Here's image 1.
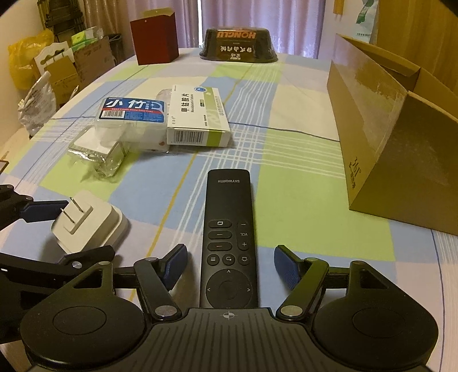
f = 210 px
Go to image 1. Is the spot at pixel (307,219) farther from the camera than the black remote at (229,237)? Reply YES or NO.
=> YES
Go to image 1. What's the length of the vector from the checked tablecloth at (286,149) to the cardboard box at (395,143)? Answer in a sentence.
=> I get 0.138 m.
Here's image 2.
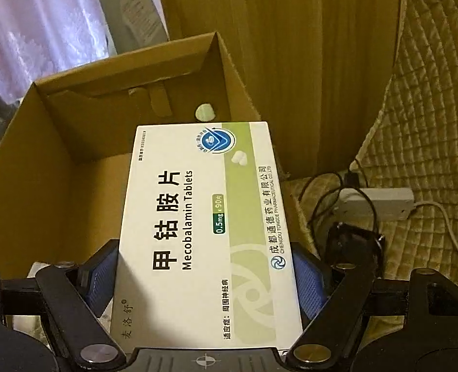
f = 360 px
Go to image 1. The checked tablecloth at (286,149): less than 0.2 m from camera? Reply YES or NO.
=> NO
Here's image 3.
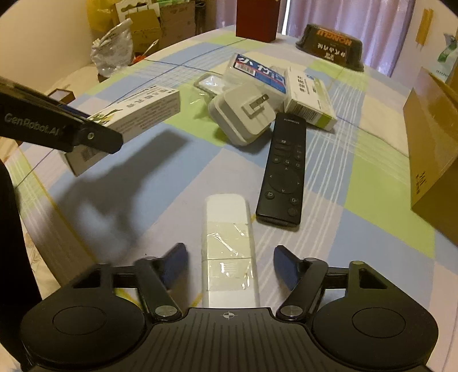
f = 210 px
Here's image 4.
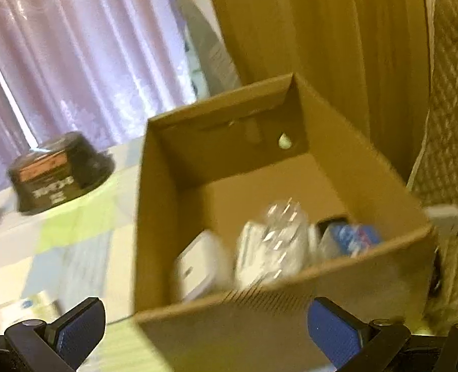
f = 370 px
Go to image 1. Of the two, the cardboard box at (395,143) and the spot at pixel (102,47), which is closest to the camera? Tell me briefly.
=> the cardboard box at (395,143)
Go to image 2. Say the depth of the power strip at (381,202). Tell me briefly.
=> Depth: 0.662 m.
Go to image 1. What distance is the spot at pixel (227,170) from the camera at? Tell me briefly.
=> Maybe 0.201 m.
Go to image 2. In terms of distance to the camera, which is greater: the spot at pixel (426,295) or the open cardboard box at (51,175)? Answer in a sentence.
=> The open cardboard box at (51,175) sits farther back.
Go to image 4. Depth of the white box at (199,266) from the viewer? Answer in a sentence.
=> The white box at (199,266) sits about 0.312 m away.
